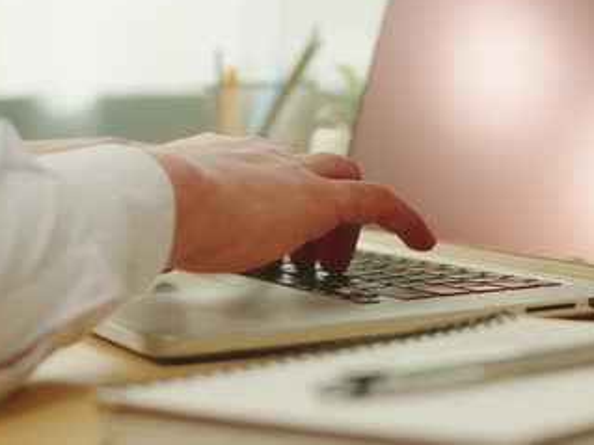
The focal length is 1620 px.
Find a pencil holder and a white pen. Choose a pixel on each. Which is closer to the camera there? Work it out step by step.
Pencil holder: pixel (263, 112), depth: about 137.6 cm
White pen: pixel (490, 367), depth: about 55.6 cm
Comparison: 55.6 < 137.6
Closer: white pen
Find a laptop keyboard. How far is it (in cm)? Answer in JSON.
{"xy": [393, 278], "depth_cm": 83.9}
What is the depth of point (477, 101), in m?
1.00
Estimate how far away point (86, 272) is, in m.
0.64
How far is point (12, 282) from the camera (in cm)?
61.8
